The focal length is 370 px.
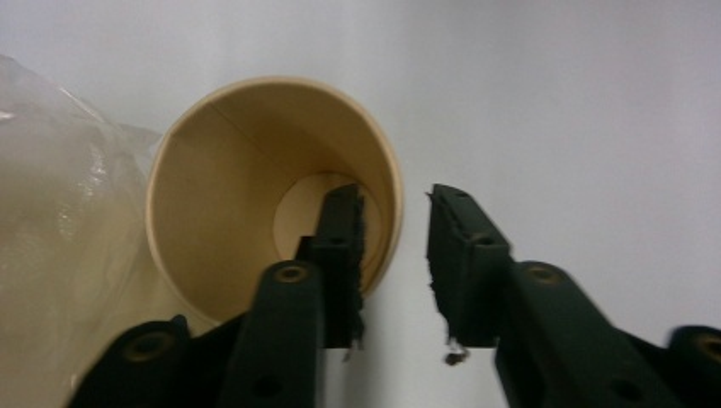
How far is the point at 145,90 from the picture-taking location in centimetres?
20.8

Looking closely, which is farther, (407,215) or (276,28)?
(276,28)

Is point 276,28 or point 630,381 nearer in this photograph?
point 630,381

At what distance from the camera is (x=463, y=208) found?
8.9 centimetres

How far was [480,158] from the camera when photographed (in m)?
0.181

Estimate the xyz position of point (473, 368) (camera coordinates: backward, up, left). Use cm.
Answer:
(-16.6, -7.4, -5.1)

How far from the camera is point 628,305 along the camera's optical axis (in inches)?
6.41

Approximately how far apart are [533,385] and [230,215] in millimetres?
120

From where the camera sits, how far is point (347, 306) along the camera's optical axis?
81mm

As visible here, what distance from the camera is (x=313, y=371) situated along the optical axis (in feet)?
0.166

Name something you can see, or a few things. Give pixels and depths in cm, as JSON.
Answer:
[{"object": "tan paper cup", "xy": [221, 196], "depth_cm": 13.9}]

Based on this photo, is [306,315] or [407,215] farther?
[407,215]

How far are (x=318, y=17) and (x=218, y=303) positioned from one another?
0.548 feet

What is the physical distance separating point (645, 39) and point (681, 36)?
0.016 metres

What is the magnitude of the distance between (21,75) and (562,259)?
1.040 ft

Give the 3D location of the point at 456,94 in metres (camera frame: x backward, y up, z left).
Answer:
(-0.187, 0.056, -0.049)

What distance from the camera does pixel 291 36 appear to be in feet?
0.667

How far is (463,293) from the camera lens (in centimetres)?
7.8
